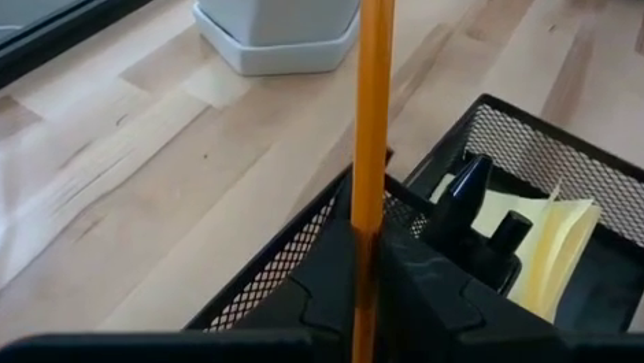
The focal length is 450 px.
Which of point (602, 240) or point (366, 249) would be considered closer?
point (366, 249)

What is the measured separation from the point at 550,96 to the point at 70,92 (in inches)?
12.89

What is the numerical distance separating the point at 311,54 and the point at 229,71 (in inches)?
2.39

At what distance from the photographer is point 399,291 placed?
78 millimetres

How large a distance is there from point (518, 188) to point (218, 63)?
0.711 ft

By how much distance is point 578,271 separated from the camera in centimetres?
21.9

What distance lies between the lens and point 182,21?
0.350 m

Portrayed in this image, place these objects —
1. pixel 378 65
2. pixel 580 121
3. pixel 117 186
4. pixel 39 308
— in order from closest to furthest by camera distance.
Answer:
pixel 378 65, pixel 39 308, pixel 117 186, pixel 580 121

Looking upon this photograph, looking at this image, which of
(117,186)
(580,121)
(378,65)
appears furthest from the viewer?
(580,121)

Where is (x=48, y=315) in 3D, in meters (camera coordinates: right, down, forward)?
(-0.124, 0.061, 0.203)

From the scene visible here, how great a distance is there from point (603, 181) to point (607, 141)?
8.5 centimetres

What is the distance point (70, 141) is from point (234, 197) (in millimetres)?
112

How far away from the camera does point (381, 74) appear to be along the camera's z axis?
9.0 cm

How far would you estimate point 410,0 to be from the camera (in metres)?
0.374

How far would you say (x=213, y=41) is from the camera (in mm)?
319

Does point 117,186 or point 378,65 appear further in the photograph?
point 117,186

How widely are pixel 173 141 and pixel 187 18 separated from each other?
135mm

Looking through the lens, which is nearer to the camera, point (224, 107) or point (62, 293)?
point (62, 293)

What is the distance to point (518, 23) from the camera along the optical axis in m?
0.356

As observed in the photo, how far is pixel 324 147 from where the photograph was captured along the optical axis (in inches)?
10.63

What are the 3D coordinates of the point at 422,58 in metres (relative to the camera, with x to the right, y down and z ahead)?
(0.075, -0.092, 0.326)

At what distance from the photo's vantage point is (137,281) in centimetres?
21.4

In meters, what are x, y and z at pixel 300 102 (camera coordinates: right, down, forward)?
(-0.014, -0.053, 0.294)
